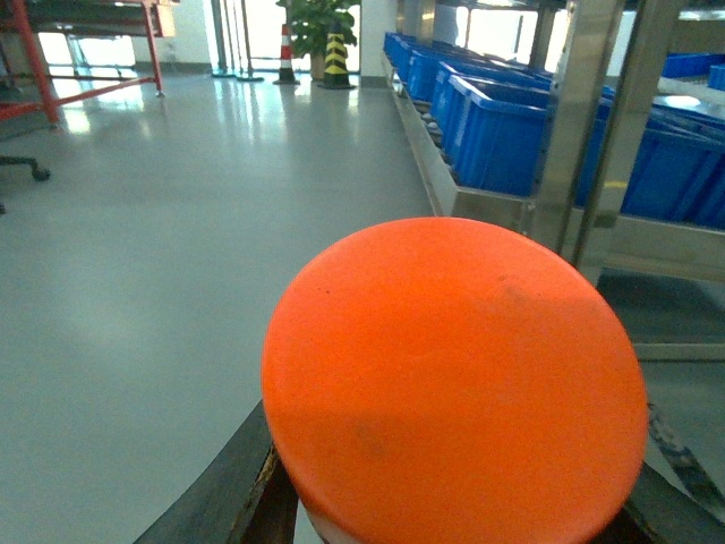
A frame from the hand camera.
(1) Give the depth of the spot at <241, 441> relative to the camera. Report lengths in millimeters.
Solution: 74 mm
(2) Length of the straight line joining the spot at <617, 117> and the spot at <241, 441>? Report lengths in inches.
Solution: 29.0 in
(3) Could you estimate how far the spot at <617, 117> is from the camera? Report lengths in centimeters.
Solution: 65.0 cm
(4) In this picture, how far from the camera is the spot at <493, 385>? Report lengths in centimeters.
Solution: 6.3 cm
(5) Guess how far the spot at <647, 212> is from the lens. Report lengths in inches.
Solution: 34.9 in
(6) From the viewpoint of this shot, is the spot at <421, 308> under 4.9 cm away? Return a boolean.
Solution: False
